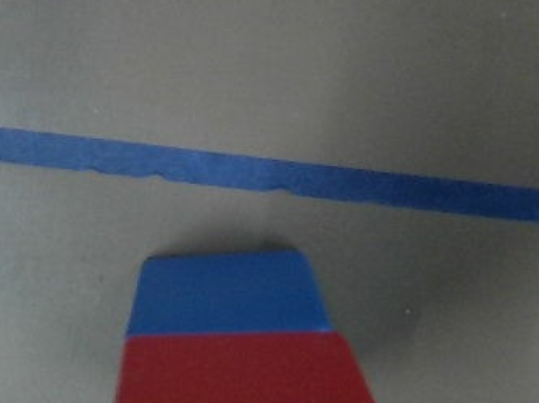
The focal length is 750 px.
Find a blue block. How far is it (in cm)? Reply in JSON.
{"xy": [252, 290], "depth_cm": 19.0}
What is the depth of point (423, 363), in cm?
23.1
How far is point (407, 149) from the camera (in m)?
0.207
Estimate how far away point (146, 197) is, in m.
0.214
